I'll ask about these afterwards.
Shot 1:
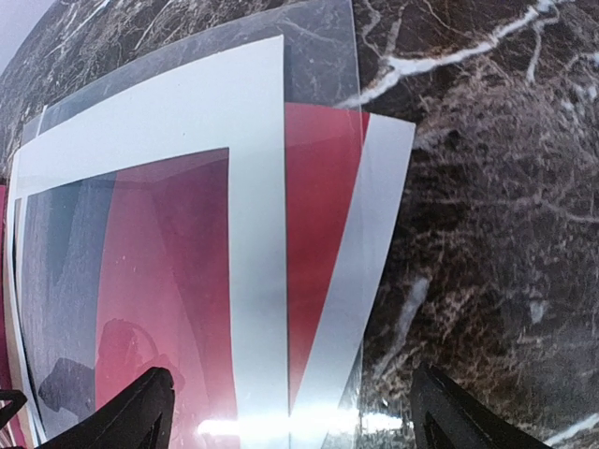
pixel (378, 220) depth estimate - 110 millimetres.
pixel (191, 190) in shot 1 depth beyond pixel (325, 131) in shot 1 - 22 millimetres.
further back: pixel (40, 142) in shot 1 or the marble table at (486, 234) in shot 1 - Pixel (40, 142) in shot 1.
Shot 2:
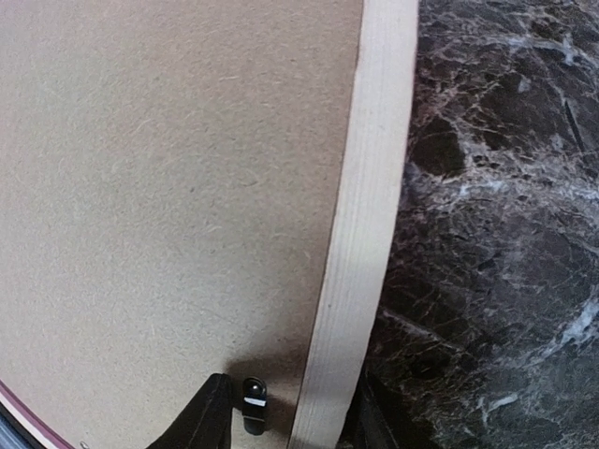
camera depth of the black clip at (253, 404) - 94 millimetres.
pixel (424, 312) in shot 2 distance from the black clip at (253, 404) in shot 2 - 63 millimetres.
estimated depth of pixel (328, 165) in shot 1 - 117 millimetres.
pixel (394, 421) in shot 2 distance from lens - 63 millimetres.
